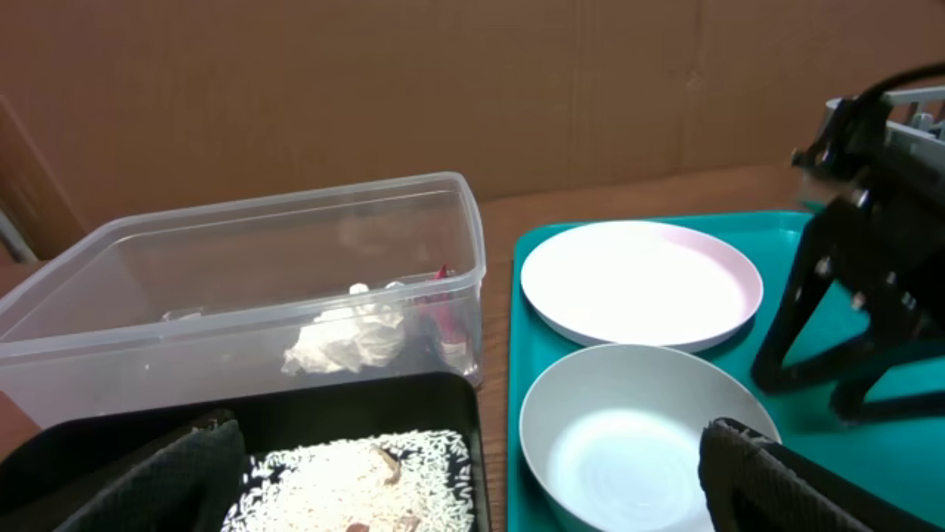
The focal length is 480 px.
Question: How far ahead of the fingertips is the plate at x=644, y=282, measured along the gripper's pointing direction?
(A) 196 mm
(B) 292 mm
Answer: B

Question: How far ahead of the fingertips is the black tray at x=352, y=411, measured along the gripper's pointing direction?
(A) 151 mm
(B) 69 mm
Answer: A

Question: How far ahead of the fingertips is the bowl at x=622, y=405, measured along the gripper's pointing direction?
(A) 148 mm
(B) 70 mm
Answer: A

